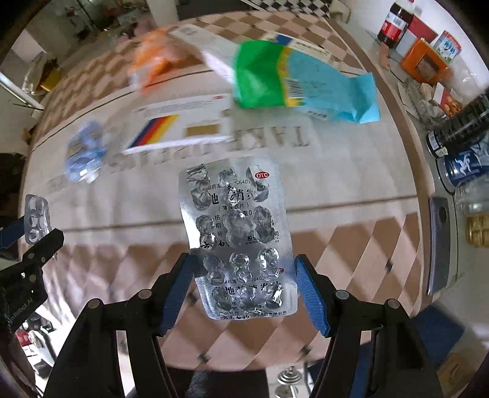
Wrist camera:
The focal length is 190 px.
Q1. What's the distance to the foil blister pack at pixel (231, 200) from the camera position?
A. 11.5 centimetres B. 70.2 centimetres C. 21.1 centimetres D. 38.4 centimetres
A1. A.

Q2. Tell me how wide the foil blister pack at pixel (231, 200) is.
A. 12.4 centimetres B. 46.7 centimetres C. 6.4 centimetres D. 24.1 centimetres
A2. C.

